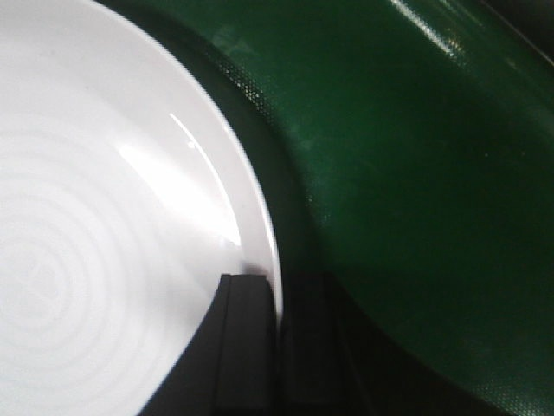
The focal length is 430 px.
> How far back from the lens is the surface at (453, 354)? I need it in mm. Use a full sentence.
Seen from the camera, the surface at (453, 354) lies at a depth of 114 mm.
> Quick one: depth of the surface at (191, 157)? I need it in mm. Use a full sentence.
From the lens, the surface at (191, 157) is about 124 mm away.
> Report the depth value at the surface at (107, 156). I need it in mm. Use a full sentence.
Along the camera's viewing axis, the surface at (107, 156) is 135 mm out.
> Of the surface at (253, 313) and the surface at (77, 89), which one is farther from the camera? Use a full sentence.
Measured from the camera, the farther of the surface at (77, 89) and the surface at (253, 313) is the surface at (77, 89).
> From this vantage point, how far off is the surface at (483, 213)? I need it in mm. Use a full sentence.
The distance between the lens and the surface at (483, 213) is 108 mm.
> Estimate the camera's range to the surface at (511, 308). I need it in mm. Use a full sentence.
Relative to the camera, the surface at (511, 308) sits at a depth of 109 mm.
> I'd like to know the distance between the surface at (453, 354) and the surface at (77, 89). I need it in mm. Use a full sentence.
The Euclidean distance from the surface at (453, 354) to the surface at (77, 89) measures 132 mm.
